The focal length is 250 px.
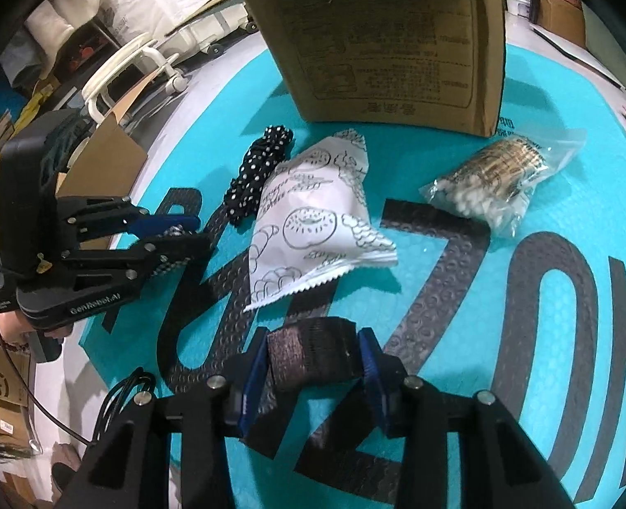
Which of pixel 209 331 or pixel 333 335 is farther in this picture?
pixel 209 331

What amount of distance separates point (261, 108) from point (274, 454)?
1.068 feet

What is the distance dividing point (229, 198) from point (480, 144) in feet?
0.637

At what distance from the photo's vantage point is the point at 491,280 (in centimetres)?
11.3

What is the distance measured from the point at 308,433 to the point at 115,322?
0.697 ft

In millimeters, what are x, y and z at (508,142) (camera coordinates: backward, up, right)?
(-127, 81, 137)

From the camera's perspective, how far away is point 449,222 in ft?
0.441

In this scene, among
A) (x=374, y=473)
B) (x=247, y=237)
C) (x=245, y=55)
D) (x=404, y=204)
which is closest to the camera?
(x=374, y=473)

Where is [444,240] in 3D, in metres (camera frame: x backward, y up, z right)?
(-0.132, 0.009, 0.075)

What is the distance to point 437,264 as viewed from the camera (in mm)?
127

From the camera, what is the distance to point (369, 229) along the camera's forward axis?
0.107 meters

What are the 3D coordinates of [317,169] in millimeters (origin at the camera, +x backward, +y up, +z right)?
(-131, 46, 2)

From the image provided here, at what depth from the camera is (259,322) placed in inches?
5.74

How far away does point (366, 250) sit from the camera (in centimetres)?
10.7

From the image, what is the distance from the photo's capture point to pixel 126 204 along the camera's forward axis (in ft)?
0.526

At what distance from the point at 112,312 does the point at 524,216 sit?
0.356 meters

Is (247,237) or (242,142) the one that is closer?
(247,237)

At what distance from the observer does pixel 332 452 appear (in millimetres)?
99

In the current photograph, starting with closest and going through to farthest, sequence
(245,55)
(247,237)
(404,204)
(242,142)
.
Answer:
(404,204) < (247,237) < (242,142) < (245,55)

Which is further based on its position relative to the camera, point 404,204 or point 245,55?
point 245,55

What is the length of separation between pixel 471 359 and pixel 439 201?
0.088 m

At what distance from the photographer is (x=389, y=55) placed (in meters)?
0.124

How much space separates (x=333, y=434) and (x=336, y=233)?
9.9cm
